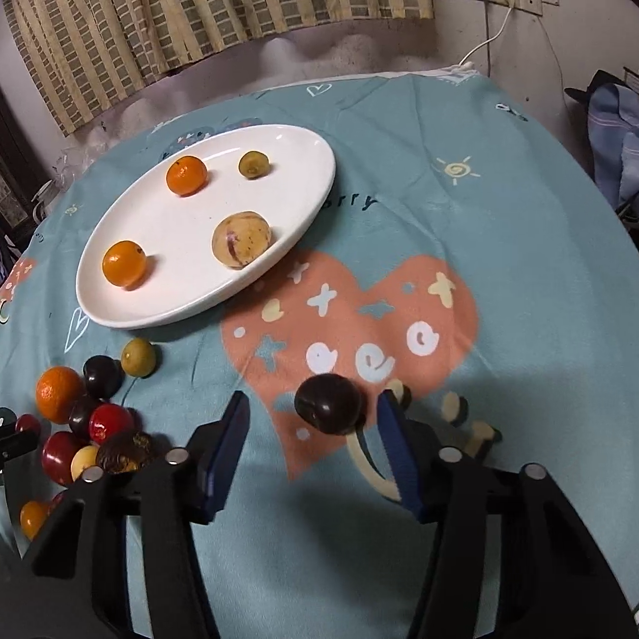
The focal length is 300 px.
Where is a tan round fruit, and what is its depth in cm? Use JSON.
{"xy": [243, 236], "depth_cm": 18.3}
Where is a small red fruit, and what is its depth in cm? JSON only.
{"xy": [109, 420], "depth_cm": 14.5}
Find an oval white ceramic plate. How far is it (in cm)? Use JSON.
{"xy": [172, 227], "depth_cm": 25.8}
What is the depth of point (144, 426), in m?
0.164
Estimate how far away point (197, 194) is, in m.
0.277
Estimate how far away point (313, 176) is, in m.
0.219
